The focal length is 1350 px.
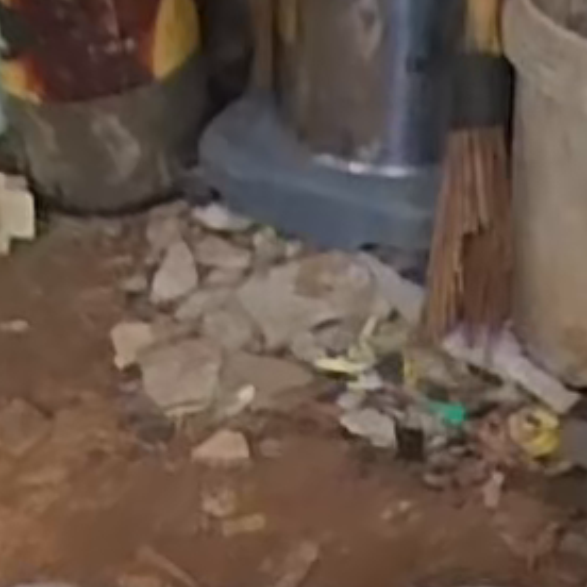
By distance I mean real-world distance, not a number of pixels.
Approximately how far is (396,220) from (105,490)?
43.9 centimetres

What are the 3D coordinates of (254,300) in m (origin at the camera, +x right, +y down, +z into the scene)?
(-0.043, 0.009, 1.472)

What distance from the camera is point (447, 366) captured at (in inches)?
54.14

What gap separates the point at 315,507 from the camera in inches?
45.46

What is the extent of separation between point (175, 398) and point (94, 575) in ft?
0.796

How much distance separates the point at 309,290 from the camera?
146.3cm

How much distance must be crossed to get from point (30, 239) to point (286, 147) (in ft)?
1.073

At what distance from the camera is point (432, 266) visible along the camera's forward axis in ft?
4.396

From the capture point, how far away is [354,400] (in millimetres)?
1328

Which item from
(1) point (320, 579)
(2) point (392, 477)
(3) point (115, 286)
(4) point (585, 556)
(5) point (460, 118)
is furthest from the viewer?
(3) point (115, 286)

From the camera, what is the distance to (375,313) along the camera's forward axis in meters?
1.422

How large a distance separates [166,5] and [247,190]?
231 mm

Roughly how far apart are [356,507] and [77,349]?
43.4 centimetres

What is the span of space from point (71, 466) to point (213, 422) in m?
0.143

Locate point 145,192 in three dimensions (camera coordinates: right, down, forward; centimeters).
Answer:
(-18.0, -12.1, 166.1)

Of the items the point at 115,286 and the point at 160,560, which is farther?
the point at 115,286

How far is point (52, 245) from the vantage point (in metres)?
1.659

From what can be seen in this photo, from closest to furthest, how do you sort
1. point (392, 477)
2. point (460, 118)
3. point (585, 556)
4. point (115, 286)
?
point (585, 556) < point (392, 477) < point (460, 118) < point (115, 286)

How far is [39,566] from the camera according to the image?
3.788ft

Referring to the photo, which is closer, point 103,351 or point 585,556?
point 585,556

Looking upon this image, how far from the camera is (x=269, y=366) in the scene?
1369 millimetres

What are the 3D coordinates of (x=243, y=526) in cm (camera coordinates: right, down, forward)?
(-4.3, 20.0, 114.3)
